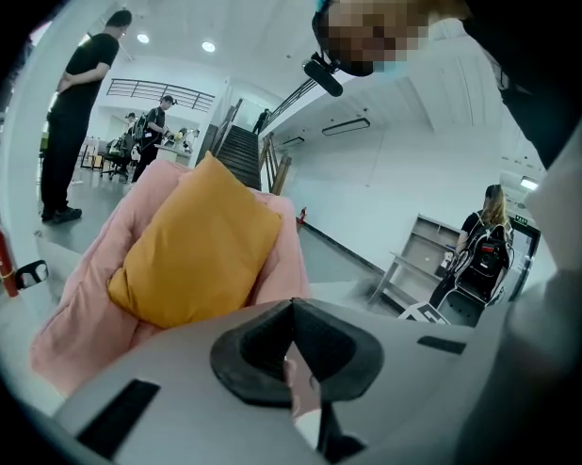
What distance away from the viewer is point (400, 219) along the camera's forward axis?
179.7 cm

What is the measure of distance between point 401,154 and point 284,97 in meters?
4.871

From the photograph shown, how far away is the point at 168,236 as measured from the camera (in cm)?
25.8

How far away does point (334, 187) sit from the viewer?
3003mm

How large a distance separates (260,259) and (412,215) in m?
2.195

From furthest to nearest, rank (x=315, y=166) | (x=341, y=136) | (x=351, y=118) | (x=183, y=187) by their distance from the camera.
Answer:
(x=315, y=166)
(x=341, y=136)
(x=351, y=118)
(x=183, y=187)

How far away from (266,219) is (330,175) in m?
3.155

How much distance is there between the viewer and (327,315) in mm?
74

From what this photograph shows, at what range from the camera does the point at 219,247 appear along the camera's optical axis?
1.128 feet

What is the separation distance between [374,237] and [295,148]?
425.1 centimetres

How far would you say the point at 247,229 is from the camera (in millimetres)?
412

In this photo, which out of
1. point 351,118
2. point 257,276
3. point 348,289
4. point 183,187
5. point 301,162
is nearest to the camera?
point 183,187

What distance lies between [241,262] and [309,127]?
4.038 meters

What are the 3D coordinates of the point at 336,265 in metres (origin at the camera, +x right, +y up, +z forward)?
(0.852, -0.626, 2.563)

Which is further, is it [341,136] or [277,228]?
[341,136]

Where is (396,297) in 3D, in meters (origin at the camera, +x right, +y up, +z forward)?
(1.419, -0.882, 1.567)

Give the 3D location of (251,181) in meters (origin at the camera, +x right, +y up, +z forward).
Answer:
(-0.925, 1.219, 3.194)

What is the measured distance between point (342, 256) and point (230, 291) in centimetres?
246.9

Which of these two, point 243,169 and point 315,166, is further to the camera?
point 315,166

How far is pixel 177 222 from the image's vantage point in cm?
27.6

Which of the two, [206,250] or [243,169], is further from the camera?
[243,169]

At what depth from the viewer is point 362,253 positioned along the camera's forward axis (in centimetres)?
228.0

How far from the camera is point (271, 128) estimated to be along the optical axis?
12.125 feet
